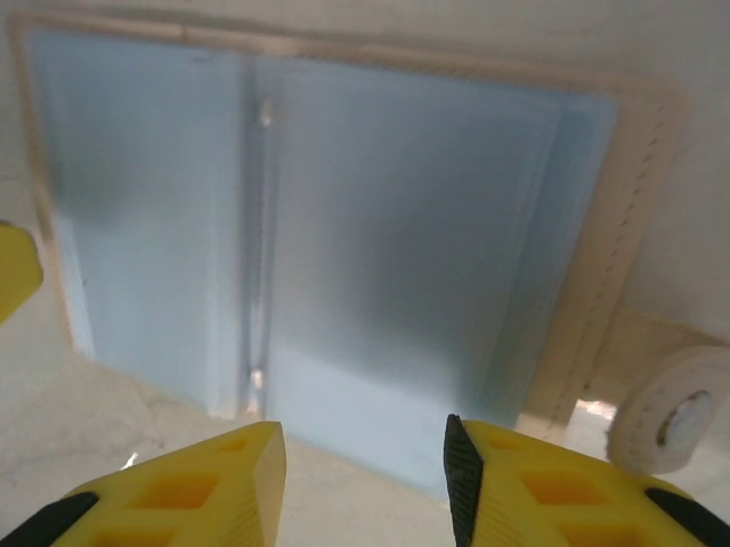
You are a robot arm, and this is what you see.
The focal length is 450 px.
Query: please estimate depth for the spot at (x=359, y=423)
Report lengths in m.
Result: About 0.120 meters.
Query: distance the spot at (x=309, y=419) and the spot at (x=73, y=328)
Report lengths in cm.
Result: I'd say 9.7 centimeters.
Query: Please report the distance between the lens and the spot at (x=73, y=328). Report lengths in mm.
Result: I'd say 160 millimeters.
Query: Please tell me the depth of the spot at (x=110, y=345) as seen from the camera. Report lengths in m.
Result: Maybe 0.154 meters.
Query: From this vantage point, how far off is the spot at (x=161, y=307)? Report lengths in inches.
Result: I'd say 5.2 inches.
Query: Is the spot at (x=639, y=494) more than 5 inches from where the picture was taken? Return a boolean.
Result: false
